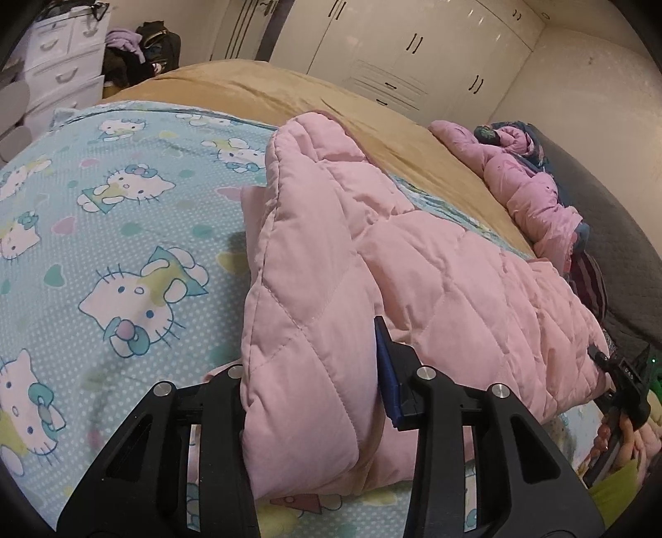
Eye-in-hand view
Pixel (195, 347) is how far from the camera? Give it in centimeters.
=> Around 16.3 cm.
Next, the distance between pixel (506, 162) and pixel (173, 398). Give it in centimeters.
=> Around 146.3 cm.
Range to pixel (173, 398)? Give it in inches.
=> Around 2.4 in.
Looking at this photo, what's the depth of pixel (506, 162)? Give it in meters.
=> Around 1.010 m.
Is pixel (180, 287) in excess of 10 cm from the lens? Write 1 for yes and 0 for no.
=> 1
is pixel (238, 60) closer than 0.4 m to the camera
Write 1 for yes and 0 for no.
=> 0
